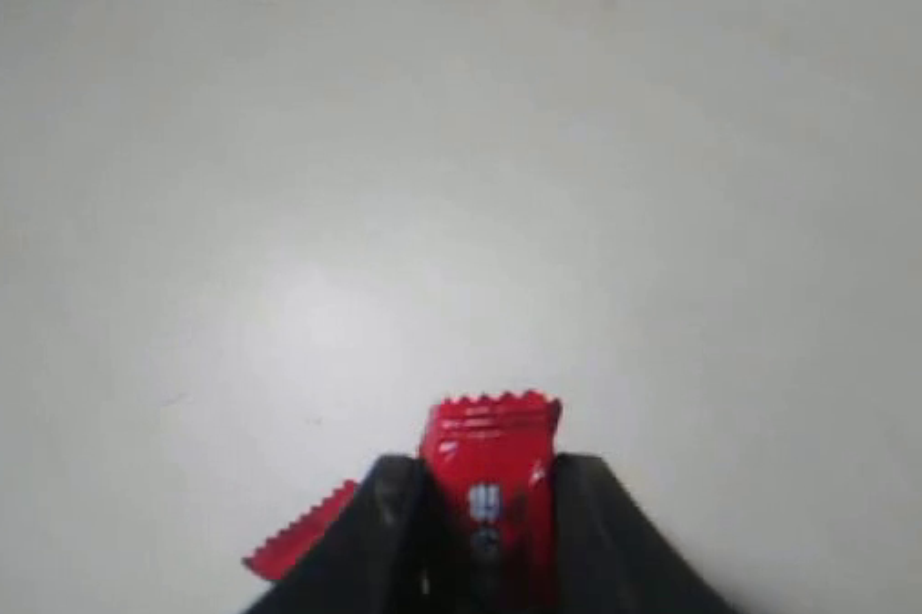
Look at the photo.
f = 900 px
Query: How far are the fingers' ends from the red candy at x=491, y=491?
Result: About 1.4 centimetres
